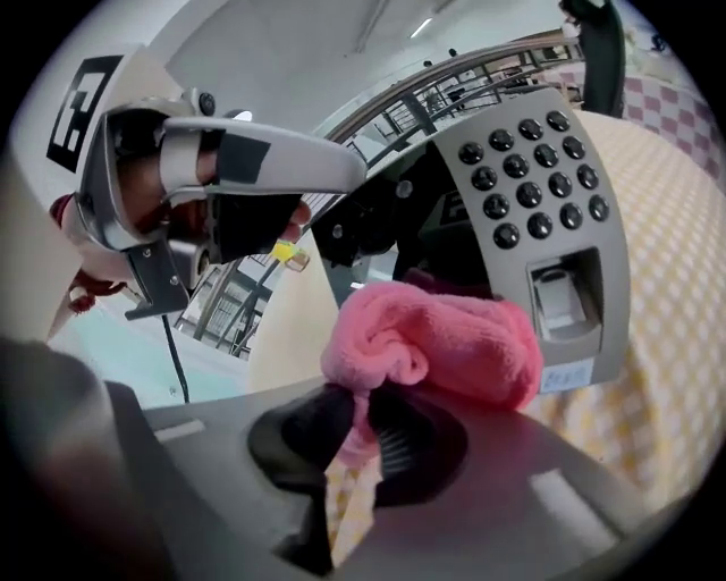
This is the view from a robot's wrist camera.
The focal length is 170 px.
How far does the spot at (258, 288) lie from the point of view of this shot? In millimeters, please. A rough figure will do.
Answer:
around 1081 mm
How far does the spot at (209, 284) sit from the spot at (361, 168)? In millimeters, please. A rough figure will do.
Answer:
around 7221 mm
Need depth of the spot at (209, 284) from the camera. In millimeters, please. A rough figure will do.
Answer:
around 4822 mm
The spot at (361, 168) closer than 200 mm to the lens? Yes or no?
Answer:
yes
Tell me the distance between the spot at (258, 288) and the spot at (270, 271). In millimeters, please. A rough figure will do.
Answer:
around 173 mm
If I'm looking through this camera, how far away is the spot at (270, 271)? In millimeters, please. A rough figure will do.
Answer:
around 1036 mm
